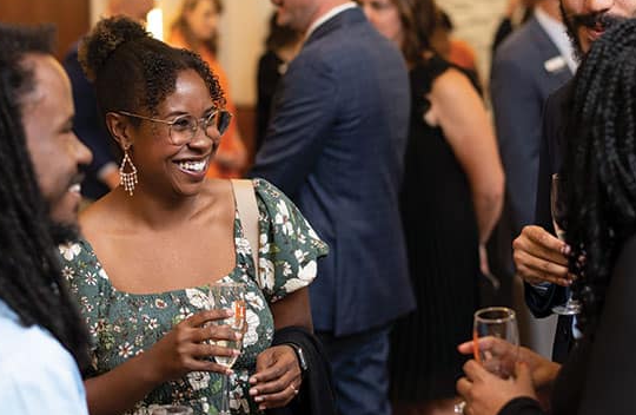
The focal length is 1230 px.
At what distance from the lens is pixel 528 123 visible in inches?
155

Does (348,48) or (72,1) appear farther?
(72,1)

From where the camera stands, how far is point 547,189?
244 cm

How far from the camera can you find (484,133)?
417 cm

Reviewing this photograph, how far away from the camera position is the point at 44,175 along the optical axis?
1.56m

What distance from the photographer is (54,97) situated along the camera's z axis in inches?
62.6

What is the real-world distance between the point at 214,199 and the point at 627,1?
88 centimetres

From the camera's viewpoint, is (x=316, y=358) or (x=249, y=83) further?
(x=249, y=83)

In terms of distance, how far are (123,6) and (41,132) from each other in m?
3.19

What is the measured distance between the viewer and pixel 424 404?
4173 millimetres

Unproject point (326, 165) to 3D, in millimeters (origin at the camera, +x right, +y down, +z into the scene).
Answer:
(26, -124, 3669)

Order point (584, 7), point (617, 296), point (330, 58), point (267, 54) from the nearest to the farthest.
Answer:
point (617, 296), point (584, 7), point (330, 58), point (267, 54)

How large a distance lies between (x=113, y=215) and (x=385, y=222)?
4.82ft

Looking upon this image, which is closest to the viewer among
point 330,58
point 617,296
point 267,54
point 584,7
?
point 617,296

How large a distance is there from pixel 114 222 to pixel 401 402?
2.05m

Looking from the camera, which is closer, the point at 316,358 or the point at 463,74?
the point at 316,358

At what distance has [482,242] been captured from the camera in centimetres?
443

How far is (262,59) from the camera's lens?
6.35 m

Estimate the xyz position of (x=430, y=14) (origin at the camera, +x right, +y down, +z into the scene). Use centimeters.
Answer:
(40, -69, 440)

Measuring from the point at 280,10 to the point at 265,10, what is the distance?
3229 mm

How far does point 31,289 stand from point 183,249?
85cm

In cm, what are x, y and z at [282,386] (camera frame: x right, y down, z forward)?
(-7, 32, 225)

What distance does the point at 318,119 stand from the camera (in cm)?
359
